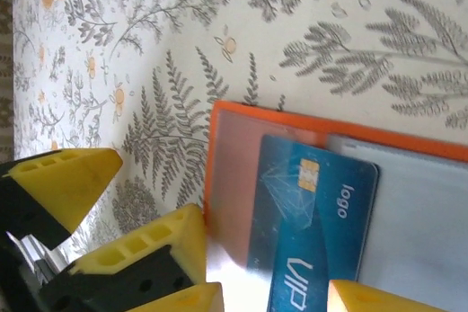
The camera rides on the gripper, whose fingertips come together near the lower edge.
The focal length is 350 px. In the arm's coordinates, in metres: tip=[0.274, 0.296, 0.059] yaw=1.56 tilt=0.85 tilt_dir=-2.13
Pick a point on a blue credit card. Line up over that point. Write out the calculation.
Blue credit card: pixel (313, 227)
Spot straight below the gripper: (355, 261)
Gap right in the picture ≈ -0.018 m
Gap up in the picture ≈ 0.010 m
Picture right, in the arm's axes = (cos(yaw), sin(yaw)) = (cos(1.56), sin(1.56)) = (0.011, 1.000)
Picture up, in the arm's axes = (-sin(yaw), cos(yaw)) = (-1.000, 0.011)
Move = gap right · picture right + gap up · picture up = -0.018 · (0.011, 1.000) + 0.010 · (-1.000, 0.011) = (-0.010, -0.018) m
Target = tip + move = (0.274, 0.296) + (-0.010, -0.018) = (0.264, 0.278) m
Distance to move = √((-0.010)² + (-0.018)²) = 0.021 m
Lined up before moving (within 0.02 m)? 0.021 ≥ 0.02, so no
